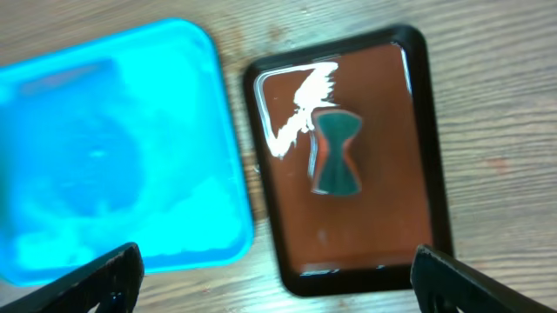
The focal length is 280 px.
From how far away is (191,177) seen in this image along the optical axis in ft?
1.190

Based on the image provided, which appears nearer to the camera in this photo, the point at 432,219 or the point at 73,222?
the point at 432,219

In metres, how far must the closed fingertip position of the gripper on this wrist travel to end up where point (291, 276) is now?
0.287

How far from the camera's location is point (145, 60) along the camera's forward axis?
352mm

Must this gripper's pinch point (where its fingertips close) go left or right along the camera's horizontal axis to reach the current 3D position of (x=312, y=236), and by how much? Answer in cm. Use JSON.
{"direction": "right", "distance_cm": 4.5}

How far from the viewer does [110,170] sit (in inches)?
15.04

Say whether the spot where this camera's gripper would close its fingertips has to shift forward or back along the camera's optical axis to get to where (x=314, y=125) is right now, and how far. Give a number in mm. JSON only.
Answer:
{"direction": "forward", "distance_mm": 230}

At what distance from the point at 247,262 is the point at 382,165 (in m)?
0.208

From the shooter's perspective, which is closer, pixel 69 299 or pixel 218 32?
pixel 69 299

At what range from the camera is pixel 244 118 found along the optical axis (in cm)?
34.2

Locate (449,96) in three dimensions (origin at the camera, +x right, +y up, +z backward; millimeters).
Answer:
(186, 63, -300)

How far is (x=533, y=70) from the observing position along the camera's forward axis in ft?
0.931

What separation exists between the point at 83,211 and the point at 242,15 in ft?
1.136

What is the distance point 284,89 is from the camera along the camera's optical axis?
12.80 inches

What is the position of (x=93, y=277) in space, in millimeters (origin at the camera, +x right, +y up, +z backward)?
(-46, -31, -71)

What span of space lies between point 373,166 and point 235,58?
0.671 ft

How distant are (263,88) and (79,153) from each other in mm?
274

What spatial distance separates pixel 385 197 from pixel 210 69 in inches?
10.05

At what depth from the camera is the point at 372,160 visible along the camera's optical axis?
32.1 cm

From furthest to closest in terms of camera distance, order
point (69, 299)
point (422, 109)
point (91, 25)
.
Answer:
point (91, 25)
point (422, 109)
point (69, 299)

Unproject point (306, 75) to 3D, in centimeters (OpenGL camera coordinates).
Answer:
(3.5, 9.1, -31.9)

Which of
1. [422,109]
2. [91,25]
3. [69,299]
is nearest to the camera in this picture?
[69,299]

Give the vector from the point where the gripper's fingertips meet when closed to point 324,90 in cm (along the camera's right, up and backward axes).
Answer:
(5.5, 10.8, -22.4)

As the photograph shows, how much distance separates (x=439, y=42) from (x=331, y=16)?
11.8 centimetres

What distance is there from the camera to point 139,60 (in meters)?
0.353

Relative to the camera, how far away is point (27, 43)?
380 mm

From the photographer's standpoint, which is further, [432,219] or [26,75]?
[26,75]
